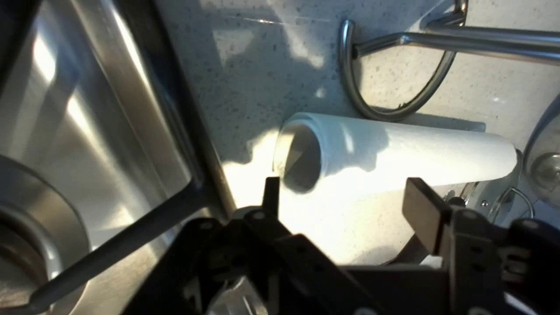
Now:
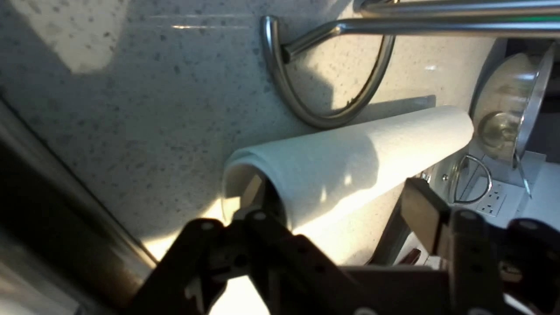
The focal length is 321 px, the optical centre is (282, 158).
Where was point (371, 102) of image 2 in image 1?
[421, 111]
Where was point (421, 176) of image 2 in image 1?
[461, 196]
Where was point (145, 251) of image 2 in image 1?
[223, 174]
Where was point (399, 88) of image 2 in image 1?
[451, 105]
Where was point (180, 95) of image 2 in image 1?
[272, 66]
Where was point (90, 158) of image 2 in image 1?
[208, 95]
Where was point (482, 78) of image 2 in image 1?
[546, 118]
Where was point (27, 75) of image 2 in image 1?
[189, 31]
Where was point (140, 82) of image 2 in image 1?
[250, 51]
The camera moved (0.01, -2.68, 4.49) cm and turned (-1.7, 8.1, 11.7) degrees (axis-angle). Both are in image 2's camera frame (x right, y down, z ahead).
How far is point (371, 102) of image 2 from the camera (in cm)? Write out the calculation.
Same point in image 1: (421, 111)
Lens distortion: small
Without the rotation = (421, 111) rotated by (1.7, -8.1, -11.7) degrees = (358, 82)
Disparity in y = 82 - 102 = -20 px
Pixels from centre = 82 - 158 = -76 px
Depth = (focal length · move down - pixels from centre · move ahead) / disparity = (321 · (-2.68) - (-76) · 4.49) / (-20) = (-860.28 - (-341.24)) / (-20) = -519.04 / (-20) = 26.0 cm
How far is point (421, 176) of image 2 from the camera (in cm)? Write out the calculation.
Same point in image 1: (461, 196)
Lens distortion: small
Without the rotation = (461, 196) rotated by (1.7, -8.1, -11.7) degrees = (408, 154)
Disparity in y = 154 - 176 = -22 px
Pixels from centre = 154 - 158 = -4 px
Depth = (focal length · move down - pixels from centre · move ahead) / disparity = (321 · (-2.68) - (-4) · 4.49) / (-22) = (-860.28 - (-17.96)) / (-22) = -842.32 / (-22) = 38.3 cm
